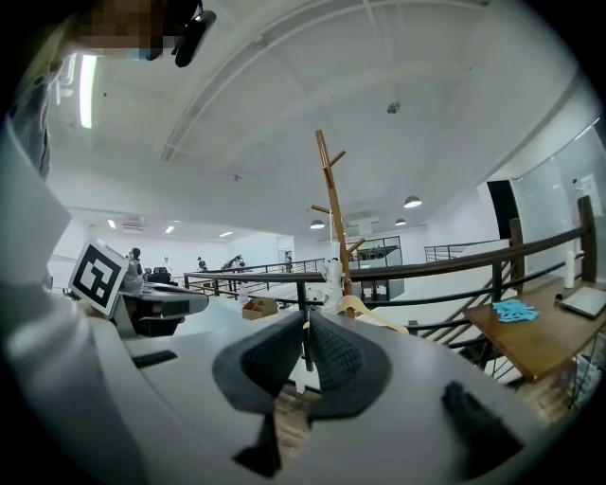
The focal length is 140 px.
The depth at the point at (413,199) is 3.34 m.
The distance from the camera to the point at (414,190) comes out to 4.28 m.
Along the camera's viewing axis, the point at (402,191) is 4.41 m out.
